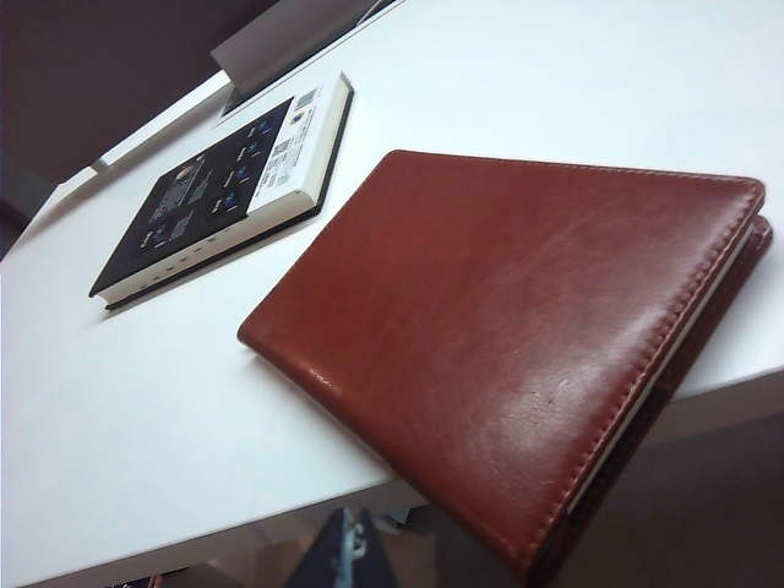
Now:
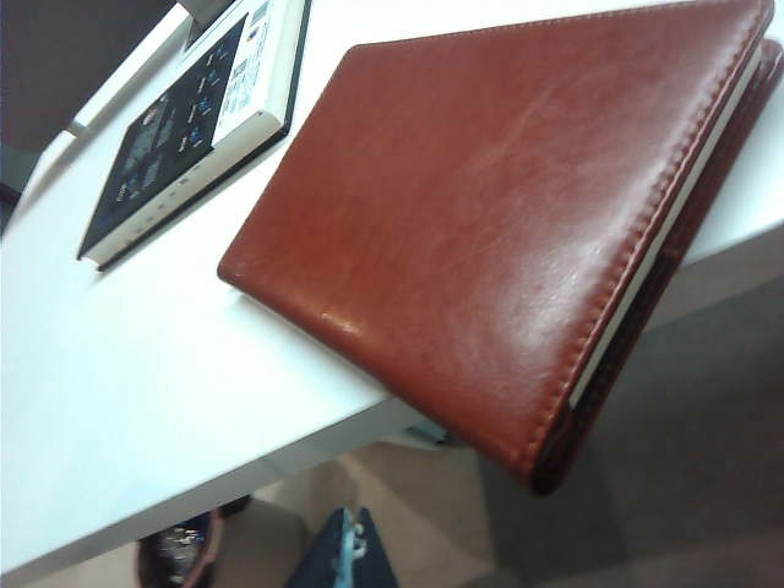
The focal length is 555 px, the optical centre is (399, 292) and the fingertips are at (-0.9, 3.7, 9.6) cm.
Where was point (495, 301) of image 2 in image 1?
[508, 406]
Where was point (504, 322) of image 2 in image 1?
[515, 427]
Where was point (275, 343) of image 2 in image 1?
[283, 411]
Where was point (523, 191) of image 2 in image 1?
[541, 312]
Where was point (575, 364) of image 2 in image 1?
[577, 476]
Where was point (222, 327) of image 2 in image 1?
[231, 387]
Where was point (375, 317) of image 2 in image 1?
[393, 404]
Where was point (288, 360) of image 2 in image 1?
[295, 430]
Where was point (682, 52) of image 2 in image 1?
[688, 217]
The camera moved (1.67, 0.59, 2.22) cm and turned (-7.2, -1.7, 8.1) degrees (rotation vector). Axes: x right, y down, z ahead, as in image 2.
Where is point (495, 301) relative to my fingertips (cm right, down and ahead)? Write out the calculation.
In image 1: (508, 406)
Lens distortion: small
Without the rotation = (508, 406) rotated by (7.2, 1.7, -8.1) degrees = (533, 318)
Disparity in x = 533 - 495 = 38 px
Pixels from centre = 533 - 399 = 134 px
Depth = (focal length * move right - pixels from centre * move ahead) / disparity = (555 * 1.67 - 134 * 2.22) / 38 = (926.85 - 297.48) / 38 = 629.37 / 38 = 16.6 cm
Right of the camera = (x - centre x) * depth / focal length = (495 - 399) * 16.6 / 555 = 2.9 cm
Down from the camera = (y - centre y) * depth / focal length = (301 - 292) * 16.6 / 555 = 0.3 cm
Offset = (right, down, depth) - fingertips = (2.9, 0.3, 16.6) - (-0.9, 3.7, 9.6) = (3.8, -3.4, 7.0) cm
Between the fingers? no
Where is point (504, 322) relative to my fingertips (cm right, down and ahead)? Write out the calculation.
In image 1: (515, 427)
Lens distortion: small
Without the rotation = (515, 427) rotated by (7.2, 1.7, -8.1) degrees = (543, 337)
Disparity in x = 543 - 504 = 39 px
Pixels from centre = 543 - 399 = 144 px
Depth = (focal length * move right - pixels from centre * move ahead) / disparity = (555 * 1.67 - 144 * 2.22) / 39 = (926.85 - 319.68) / 39 = 607.17 / 39 = 15.6 cm
Right of the camera = (x - centre x) * depth / focal length = (504 - 399) * 15.6 / 555 = 3.0 cm
Down from the camera = (y - centre y) * depth / focal length = (322 - 292) * 15.6 / 555 = 0.8 cm
Offset = (right, down, depth) - fingertips = (3.0, 0.8, 15.6) - (-0.9, 3.7, 9.6) = (3.9, -2.9, 6.0) cm
Between the fingers? no
